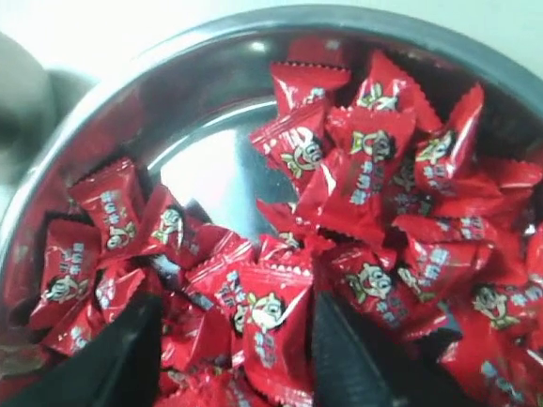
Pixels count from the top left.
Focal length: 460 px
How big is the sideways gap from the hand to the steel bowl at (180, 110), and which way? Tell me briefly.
Should be 2.3 cm to the left.
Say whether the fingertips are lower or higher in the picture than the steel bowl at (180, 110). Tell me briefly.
The fingertips are lower in the picture.
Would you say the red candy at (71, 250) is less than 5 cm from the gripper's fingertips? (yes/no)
no
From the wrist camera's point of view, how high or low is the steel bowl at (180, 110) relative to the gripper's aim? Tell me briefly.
Should be 4.1 cm up.
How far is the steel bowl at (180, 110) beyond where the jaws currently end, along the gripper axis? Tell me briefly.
9.0 cm in the pointing direction.
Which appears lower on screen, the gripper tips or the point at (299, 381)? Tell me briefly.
In the image, the point at (299, 381) appears lower than the gripper tips.
